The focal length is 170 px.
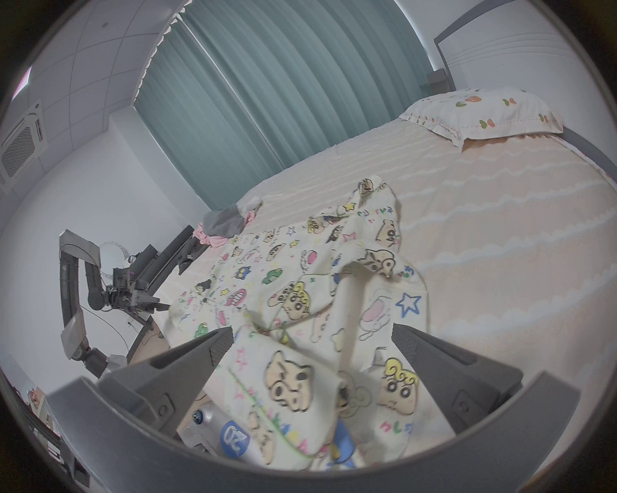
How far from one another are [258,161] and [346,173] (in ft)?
5.08

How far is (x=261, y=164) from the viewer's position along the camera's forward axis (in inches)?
67.48

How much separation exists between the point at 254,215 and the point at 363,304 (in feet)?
2.09

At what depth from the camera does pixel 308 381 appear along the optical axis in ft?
0.31

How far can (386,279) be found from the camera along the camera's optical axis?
0.560ft

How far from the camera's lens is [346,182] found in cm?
44.5

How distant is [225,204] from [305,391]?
268.3cm

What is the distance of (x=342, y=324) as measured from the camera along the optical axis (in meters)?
0.15

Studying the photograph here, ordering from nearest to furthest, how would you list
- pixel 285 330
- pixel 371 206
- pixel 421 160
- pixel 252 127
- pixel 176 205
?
pixel 285 330, pixel 371 206, pixel 421 160, pixel 252 127, pixel 176 205

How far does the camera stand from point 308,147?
1.46 metres

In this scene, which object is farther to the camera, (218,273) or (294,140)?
(294,140)

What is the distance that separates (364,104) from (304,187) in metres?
1.14

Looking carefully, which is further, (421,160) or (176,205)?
(176,205)

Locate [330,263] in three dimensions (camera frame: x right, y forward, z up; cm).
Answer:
(3.1, 22.7, -2.3)

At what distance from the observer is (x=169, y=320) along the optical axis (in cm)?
42.0

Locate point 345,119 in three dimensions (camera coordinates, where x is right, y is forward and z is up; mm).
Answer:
(323, 1194, 1095)

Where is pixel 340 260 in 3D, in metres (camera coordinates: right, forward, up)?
(0.037, 0.185, -0.016)

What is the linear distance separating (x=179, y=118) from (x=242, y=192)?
1343mm

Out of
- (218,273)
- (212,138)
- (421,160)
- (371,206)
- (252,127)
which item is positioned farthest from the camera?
(212,138)

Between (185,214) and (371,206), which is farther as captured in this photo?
(185,214)

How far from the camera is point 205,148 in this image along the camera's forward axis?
1.70 m

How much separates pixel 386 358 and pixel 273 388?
0.09 metres

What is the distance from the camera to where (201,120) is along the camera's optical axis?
143.3 cm
